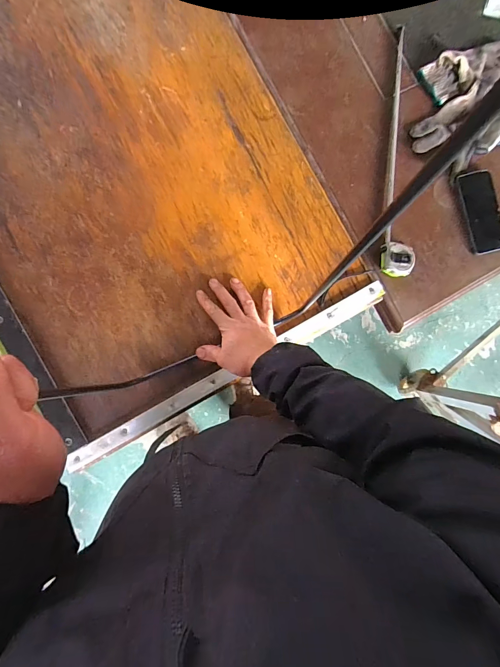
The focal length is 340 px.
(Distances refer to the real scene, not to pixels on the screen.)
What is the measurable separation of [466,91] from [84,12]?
0.75 meters

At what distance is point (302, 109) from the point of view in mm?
661

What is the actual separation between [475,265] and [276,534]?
27.15 inches

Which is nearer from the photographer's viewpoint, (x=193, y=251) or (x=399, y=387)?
(x=193, y=251)

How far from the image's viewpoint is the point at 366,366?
4.621 ft

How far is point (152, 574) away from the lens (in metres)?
0.23

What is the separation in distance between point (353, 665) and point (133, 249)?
0.61 meters

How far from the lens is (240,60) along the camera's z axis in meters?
0.66

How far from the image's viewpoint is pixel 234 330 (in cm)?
56.7

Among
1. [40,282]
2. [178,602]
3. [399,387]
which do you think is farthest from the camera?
[399,387]

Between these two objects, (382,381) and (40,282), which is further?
(382,381)

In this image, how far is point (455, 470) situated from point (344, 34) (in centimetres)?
80.3

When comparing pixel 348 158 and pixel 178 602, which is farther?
pixel 348 158

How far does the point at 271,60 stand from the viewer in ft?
2.17

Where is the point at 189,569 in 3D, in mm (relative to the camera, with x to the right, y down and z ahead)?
(-39, 151, 220)

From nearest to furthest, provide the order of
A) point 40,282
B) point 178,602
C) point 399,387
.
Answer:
point 178,602
point 40,282
point 399,387

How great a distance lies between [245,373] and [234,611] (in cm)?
37.5

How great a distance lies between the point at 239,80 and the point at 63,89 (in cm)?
32.2

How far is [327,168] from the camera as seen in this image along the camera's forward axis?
659mm

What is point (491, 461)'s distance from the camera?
272 millimetres

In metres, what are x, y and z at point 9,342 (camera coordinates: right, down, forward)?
(-0.408, 0.016, 0.583)

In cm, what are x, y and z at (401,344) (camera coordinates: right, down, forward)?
(64.4, 4.8, 145.6)

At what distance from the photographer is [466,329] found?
1.51 m
